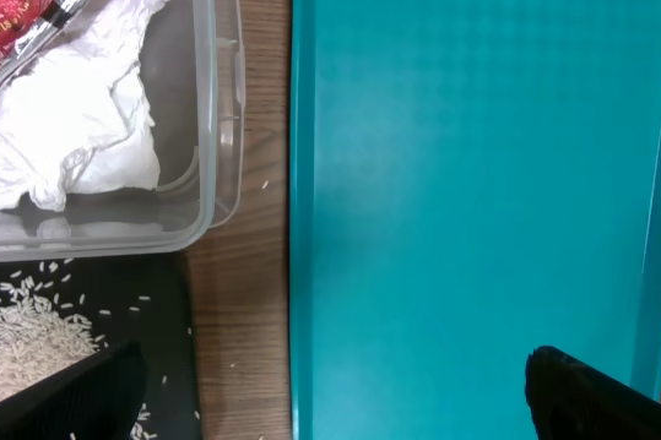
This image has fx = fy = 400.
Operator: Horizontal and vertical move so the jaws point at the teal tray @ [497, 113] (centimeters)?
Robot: right by 11.4 cm, up by 1.6 cm
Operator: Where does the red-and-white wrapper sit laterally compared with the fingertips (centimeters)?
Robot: left by 17.5 cm
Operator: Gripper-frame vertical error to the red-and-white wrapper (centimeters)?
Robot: up by 7.1 cm
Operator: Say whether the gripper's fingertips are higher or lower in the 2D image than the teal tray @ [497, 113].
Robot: lower
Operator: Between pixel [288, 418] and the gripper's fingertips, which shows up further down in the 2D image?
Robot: pixel [288, 418]
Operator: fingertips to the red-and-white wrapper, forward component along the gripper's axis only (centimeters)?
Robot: about 15.7 cm
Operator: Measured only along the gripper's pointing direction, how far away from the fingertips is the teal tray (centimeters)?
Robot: about 21.9 cm
